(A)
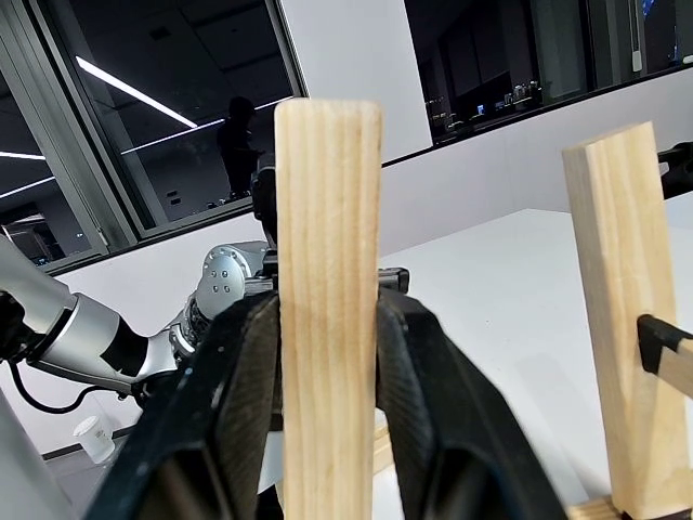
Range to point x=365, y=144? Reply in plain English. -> It's roughly 3.5in from the lens.
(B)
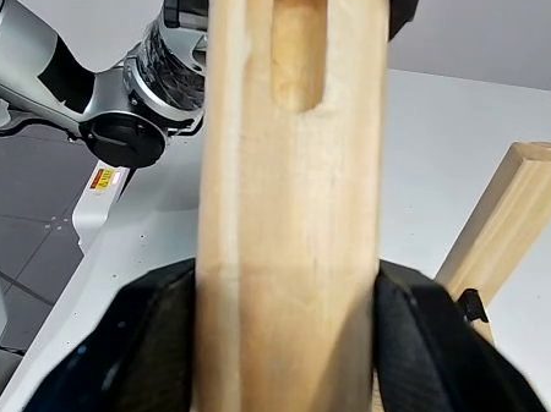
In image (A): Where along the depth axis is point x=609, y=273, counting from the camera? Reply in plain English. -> Around 6.3in.
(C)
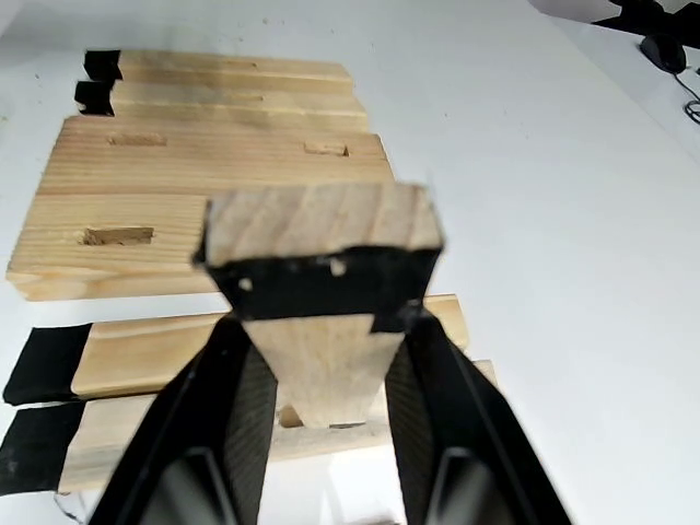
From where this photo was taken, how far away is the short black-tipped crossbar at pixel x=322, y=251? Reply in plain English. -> That's 2.0in.
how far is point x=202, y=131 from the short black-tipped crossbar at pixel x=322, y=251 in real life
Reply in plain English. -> About 9.9in.
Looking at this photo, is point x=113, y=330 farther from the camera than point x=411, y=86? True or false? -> false
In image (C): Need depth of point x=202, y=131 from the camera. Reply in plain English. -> About 10.0in.
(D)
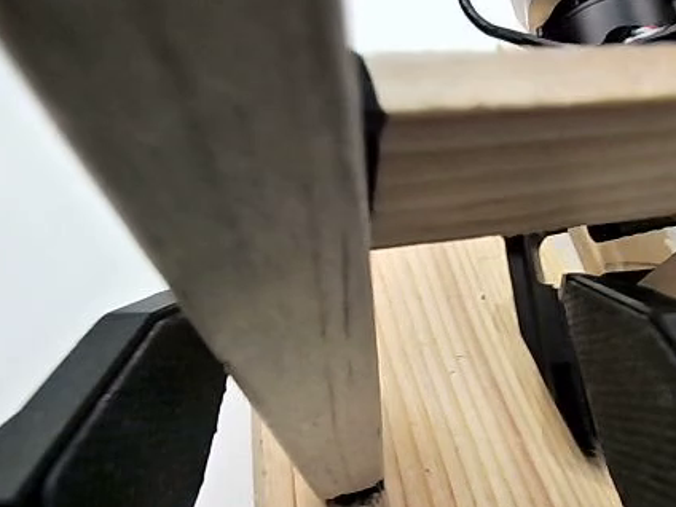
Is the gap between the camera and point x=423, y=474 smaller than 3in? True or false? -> false
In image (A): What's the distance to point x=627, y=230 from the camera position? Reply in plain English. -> It's roughly 6.2in from the lens.
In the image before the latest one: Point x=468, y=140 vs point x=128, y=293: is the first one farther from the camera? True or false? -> true
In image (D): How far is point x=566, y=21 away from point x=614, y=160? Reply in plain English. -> 6.4in
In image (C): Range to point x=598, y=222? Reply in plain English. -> Roughly 12.3in.
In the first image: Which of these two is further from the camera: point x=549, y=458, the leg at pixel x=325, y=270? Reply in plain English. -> Looks like point x=549, y=458.
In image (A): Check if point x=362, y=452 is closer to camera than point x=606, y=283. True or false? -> true
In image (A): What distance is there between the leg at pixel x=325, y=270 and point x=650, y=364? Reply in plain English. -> About 7.0in, straight-line.
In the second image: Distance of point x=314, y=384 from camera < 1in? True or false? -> false
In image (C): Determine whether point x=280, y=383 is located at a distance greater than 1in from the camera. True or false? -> true
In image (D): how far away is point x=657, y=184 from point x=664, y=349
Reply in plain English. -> Somewhere around 0.9in.
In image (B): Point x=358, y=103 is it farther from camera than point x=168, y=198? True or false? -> false
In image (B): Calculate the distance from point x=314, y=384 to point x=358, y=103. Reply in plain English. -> Around 2.4in.
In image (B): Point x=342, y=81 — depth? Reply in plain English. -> That's 3.3in.
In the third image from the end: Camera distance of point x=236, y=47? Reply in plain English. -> The depth is 3.4in.
